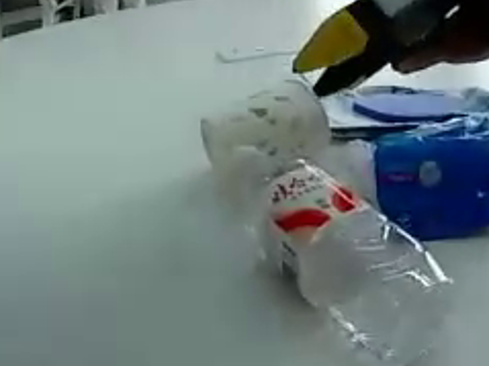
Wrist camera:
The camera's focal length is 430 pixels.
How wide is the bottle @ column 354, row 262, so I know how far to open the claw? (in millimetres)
57 millimetres

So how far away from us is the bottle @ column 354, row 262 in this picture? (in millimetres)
201 millimetres

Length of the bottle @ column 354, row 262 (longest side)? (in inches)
5.0 inches

